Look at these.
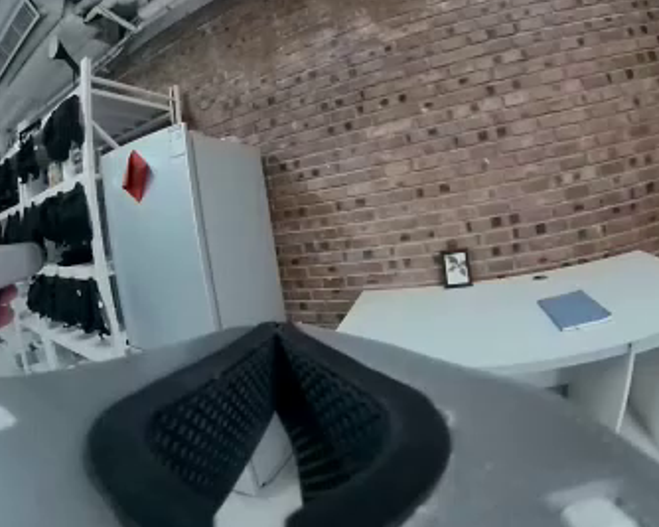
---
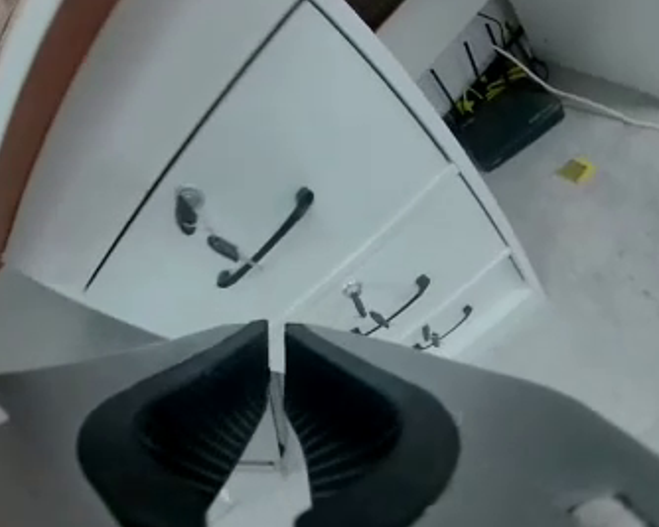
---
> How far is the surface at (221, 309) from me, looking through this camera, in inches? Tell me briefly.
The surface at (221, 309) sits about 11.1 inches away.
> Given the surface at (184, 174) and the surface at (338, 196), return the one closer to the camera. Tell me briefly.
The surface at (184, 174) is in front.
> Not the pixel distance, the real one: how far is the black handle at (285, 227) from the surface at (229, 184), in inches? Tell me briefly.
approx 2.2 inches
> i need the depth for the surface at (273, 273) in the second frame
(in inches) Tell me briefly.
The camera is 10.5 inches from the surface at (273, 273) in the second frame.
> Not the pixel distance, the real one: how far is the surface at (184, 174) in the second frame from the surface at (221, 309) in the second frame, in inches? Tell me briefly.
Close to 5.8 inches.
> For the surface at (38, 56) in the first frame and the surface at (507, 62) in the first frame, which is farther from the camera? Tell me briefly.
Looks like the surface at (38, 56) in the first frame.
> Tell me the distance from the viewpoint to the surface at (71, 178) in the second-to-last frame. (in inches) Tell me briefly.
About 37.1 inches.
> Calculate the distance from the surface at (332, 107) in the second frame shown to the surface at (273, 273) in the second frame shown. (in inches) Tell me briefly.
It comes to 6.0 inches.
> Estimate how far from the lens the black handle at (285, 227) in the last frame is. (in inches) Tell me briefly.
Roughly 9.0 inches.
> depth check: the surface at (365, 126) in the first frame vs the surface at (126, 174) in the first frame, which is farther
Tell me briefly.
I'd go with the surface at (365, 126) in the first frame.
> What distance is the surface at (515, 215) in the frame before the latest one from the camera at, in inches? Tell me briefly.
Around 43.2 inches.
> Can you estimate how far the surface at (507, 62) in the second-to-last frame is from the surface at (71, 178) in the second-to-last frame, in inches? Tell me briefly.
The distance is about 73.5 inches.
